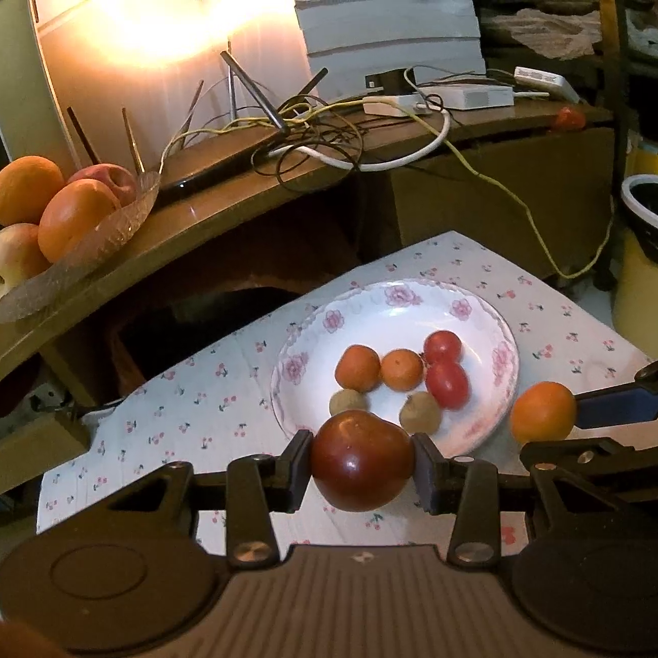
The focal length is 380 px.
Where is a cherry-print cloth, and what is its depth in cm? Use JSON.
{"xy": [197, 406], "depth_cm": 32.3}
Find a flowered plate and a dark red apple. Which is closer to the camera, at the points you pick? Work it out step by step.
Flowered plate: at (499, 325), depth: about 27.1 cm
Dark red apple: at (362, 460), depth: about 12.4 cm
Compare the depths: 12.4 < 27.1
Closer to the camera: dark red apple
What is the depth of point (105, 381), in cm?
35.8
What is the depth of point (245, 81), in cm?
40.8
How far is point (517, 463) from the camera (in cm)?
22.6
